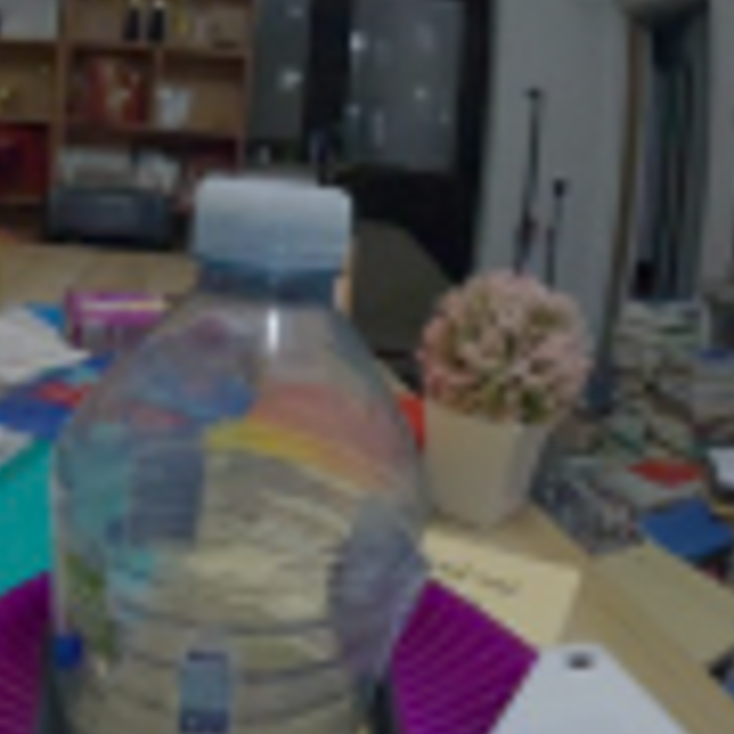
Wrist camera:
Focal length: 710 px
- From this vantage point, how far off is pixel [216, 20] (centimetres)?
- Approx. 289.9 centimetres
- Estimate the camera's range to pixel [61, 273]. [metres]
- Approx. 1.191 metres
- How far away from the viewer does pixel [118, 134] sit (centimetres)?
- Approx. 292.2 centimetres
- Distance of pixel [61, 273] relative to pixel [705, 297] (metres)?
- Approx. 2.383 metres
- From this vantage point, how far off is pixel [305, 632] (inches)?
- Approx. 3.9 inches
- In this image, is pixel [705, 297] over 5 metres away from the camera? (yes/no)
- No
